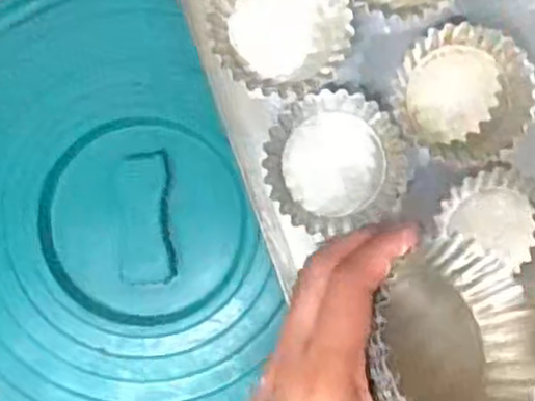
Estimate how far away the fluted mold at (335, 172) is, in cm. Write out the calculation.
Edge pixels: (261, 163), (410, 163)
True span ≈ 10.7 cm
Span in the image = 410 − 261 = 149 px
Focal length ≈ 810 px
Depth = focal length × true span ÷ span in the image = 810 × 10.7 ÷ 149 = 58.2 cm
